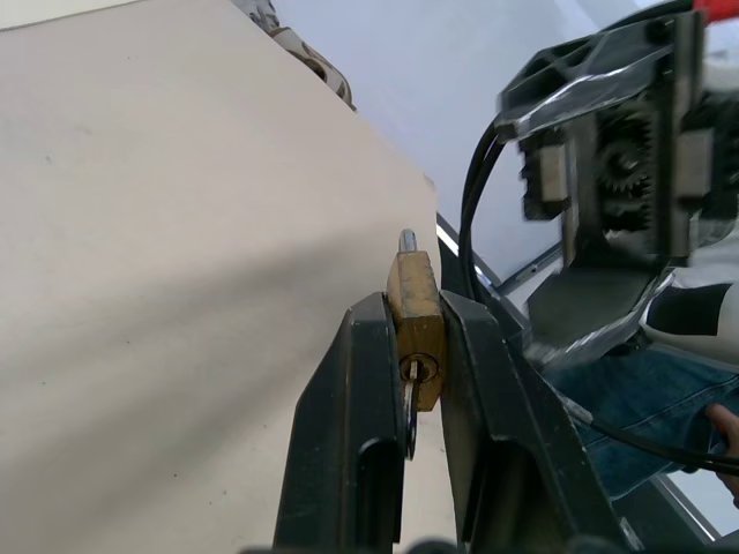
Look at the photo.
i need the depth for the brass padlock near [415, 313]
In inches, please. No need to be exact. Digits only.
3
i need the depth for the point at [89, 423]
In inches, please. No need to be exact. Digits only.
7
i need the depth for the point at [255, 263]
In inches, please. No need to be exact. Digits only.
12
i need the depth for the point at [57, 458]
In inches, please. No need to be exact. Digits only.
7
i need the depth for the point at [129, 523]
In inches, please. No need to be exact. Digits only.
7
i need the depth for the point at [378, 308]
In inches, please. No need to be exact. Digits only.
4
